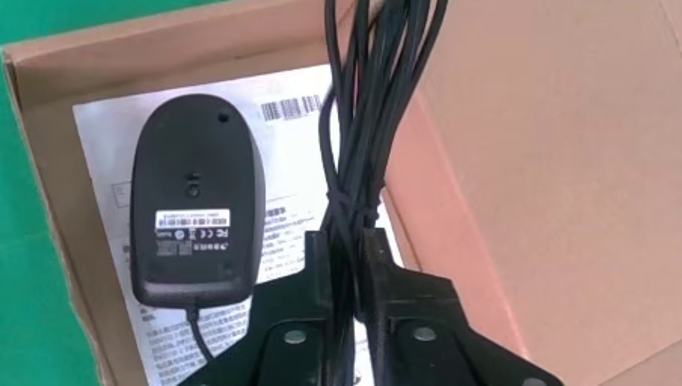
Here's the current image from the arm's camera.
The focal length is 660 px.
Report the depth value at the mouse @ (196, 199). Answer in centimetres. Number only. 28.0
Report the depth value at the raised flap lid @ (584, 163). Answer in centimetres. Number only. 34.9
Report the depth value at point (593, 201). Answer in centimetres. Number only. 34.5
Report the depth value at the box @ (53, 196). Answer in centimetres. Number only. 29.5
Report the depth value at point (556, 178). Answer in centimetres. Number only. 34.0
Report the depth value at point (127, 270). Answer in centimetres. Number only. 30.1
